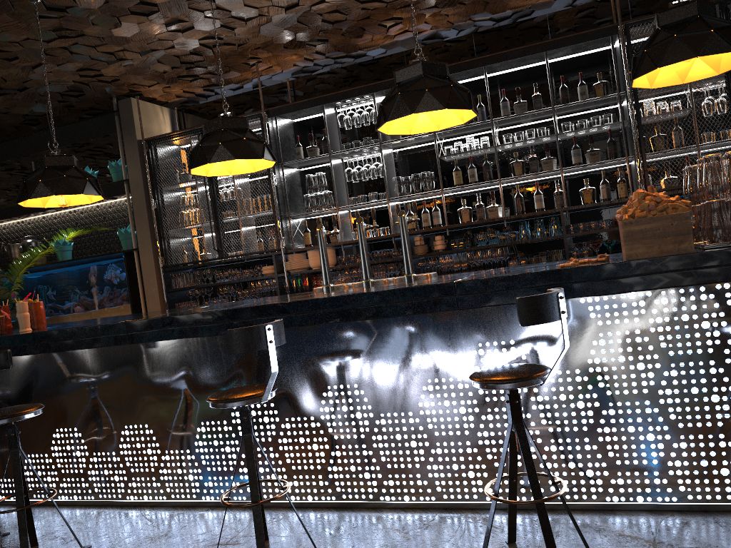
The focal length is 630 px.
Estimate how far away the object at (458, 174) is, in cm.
630.8
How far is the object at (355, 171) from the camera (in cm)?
675.8
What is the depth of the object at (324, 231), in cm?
682.5
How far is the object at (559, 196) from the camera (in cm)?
598.1
